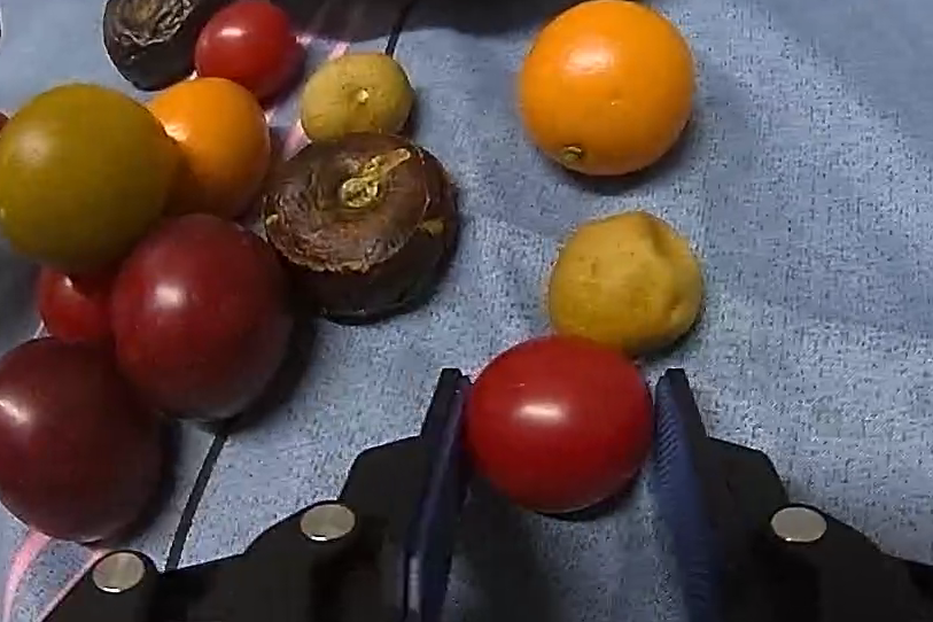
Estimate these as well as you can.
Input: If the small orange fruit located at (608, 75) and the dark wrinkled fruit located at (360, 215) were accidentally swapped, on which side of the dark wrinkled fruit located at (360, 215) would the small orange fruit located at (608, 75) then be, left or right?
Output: left
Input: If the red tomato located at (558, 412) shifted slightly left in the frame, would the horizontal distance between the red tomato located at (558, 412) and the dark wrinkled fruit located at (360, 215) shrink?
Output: yes
